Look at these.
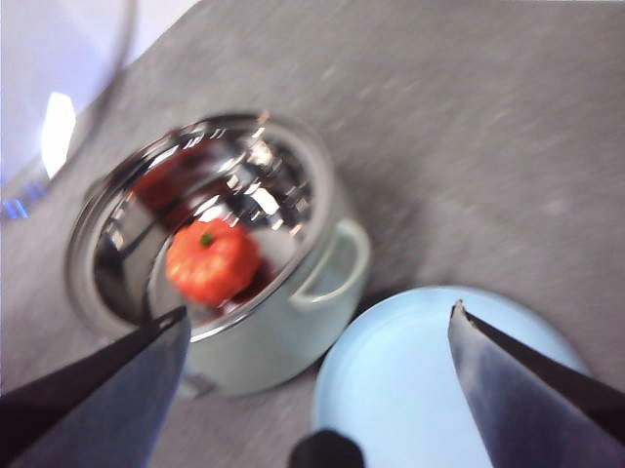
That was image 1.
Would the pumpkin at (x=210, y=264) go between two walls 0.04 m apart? Nope.
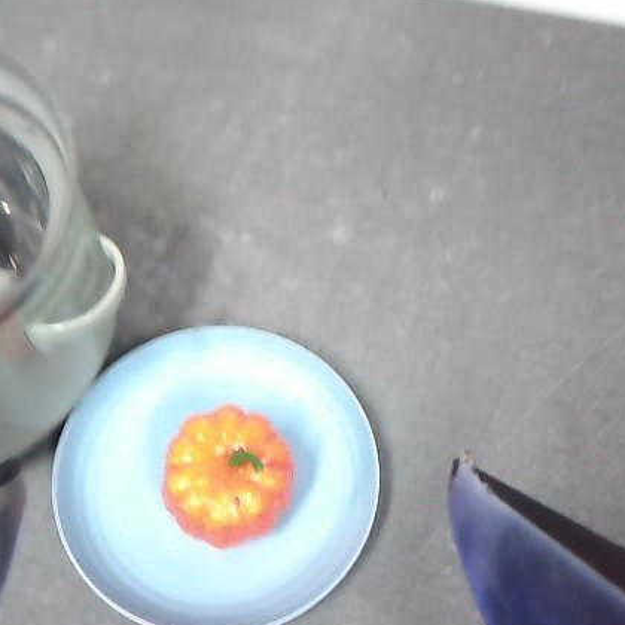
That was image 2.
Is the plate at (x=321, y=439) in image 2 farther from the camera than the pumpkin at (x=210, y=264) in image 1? Yep.
